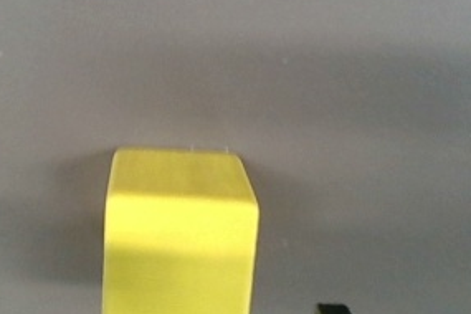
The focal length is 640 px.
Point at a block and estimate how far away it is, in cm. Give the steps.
Location: (182, 263)
Opposite edges: (103, 239), (257, 247)
Span in the image = sqrt((257 - 103)**2 + (247 - 239)**2) = 154 px
Real span ~ 5.0 cm
Distance = focal length * real span / span in the image = 640 * 5.0 / 154 = 20.8 cm
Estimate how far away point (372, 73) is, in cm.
24.6
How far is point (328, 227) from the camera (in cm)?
26.1
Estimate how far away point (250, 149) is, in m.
0.25
